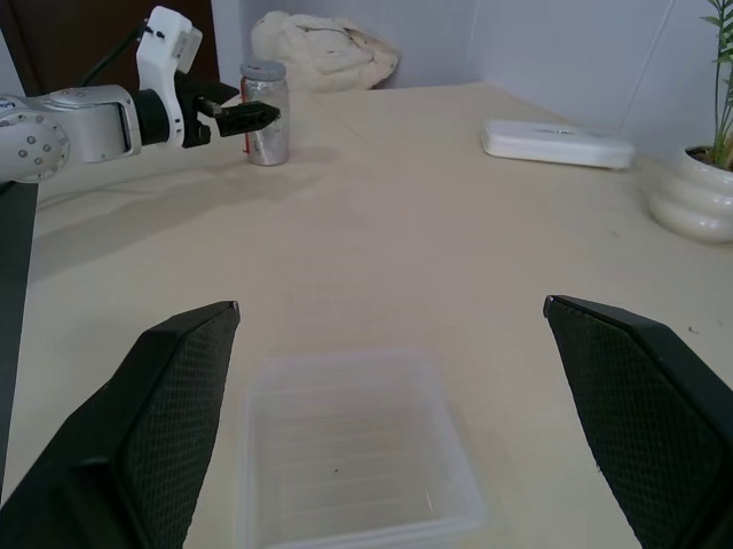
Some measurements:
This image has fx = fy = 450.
Could you work out the distance between the spot at pixel 710,344 and the spot at pixel 653,480? Measure in cm.
36.8
Please tell me the depth of the spot at pixel 399,55 as seen from the camera. Measure in cm.
115.8
distance from camera to the spot at pixel 710,344? Measure in cm.
35.1
Report the depth value at the spot at pixel 328,82. Measure in cm.
116.7
Compute the depth of the spot at pixel 314,31 in camera coordinates. Measure in cm.
123.6
Order the spot at pixel 386,281 and the spot at pixel 184,508 by distance to the camera: which is closest?
spot at pixel 184,508
What is the direct line distance between the spot at pixel 184,508 and the spot at pixel 328,82? Measure in cm.
121.9
